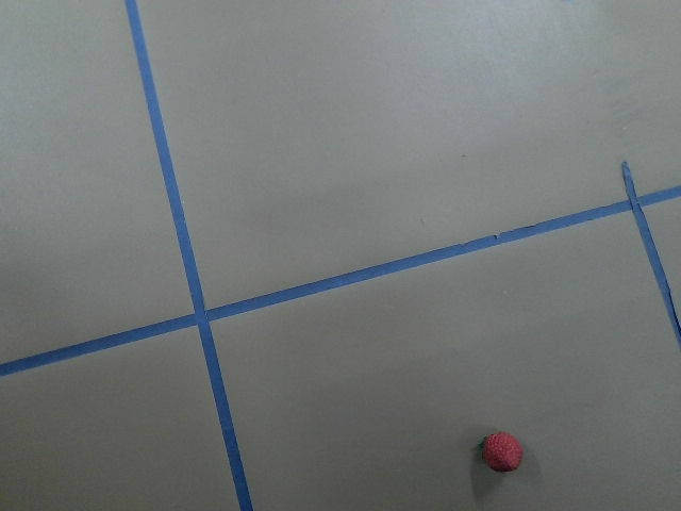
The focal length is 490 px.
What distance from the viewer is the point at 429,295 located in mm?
429

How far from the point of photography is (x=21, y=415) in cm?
39.8

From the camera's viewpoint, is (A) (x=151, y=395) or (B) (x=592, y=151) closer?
(A) (x=151, y=395)

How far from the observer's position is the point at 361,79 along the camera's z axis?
455mm

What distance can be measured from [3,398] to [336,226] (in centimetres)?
30.7

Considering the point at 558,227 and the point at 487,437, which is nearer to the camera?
the point at 487,437

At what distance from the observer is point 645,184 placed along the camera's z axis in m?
0.456

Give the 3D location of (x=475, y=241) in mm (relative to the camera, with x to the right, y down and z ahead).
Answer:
(119, -15, 439)

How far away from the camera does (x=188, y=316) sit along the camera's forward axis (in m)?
0.416

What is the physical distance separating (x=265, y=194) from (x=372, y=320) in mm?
145

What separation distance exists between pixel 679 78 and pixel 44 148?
0.591 meters

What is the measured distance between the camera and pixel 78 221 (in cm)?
42.3

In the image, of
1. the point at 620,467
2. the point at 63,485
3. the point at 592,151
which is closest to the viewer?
the point at 63,485

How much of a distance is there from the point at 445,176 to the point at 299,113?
0.143 metres

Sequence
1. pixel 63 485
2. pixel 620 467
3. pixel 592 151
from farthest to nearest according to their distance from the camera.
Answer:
pixel 592 151, pixel 620 467, pixel 63 485

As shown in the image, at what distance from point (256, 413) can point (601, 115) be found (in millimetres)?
412

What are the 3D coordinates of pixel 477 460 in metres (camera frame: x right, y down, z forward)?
(0.113, 0.168, 0.412)

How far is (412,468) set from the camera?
40.8 cm

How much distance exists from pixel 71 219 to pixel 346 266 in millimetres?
238

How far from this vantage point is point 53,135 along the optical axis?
1.417ft

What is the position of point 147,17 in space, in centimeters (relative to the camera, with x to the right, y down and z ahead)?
(-17.8, -22.1, 45.2)

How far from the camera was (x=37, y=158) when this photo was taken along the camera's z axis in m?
0.429

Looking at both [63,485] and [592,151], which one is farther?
[592,151]
